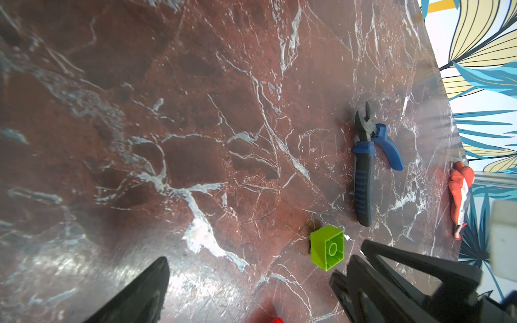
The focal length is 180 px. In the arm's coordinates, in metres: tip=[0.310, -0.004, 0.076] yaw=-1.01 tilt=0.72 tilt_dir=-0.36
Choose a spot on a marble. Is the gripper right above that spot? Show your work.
Marble: at (178, 133)
Spot straight below the gripper: (215, 224)
Error right in the picture ≈ -0.025 m
Error up in the picture ≈ 0.067 m
Picture right, in the arm's axes = (cos(yaw), sin(yaw)) = (cos(-1.01), sin(-1.01)) = (0.532, -0.847)
Picture up, in the arm's axes = (-sin(yaw), cos(yaw)) = (0.847, 0.532)
Move = error right · picture right + error up · picture up = -0.025 · (0.532, -0.847) + 0.067 · (0.847, 0.532) = (0.043, 0.057) m
New position = tip + move = (0.310, -0.004) + (0.043, 0.057) = (0.353, 0.053) m
Distance to move = √(0.043² + 0.057²) = 0.071 m
Lined up (within 0.02 m)? 0.071 ≥ 0.02, so no
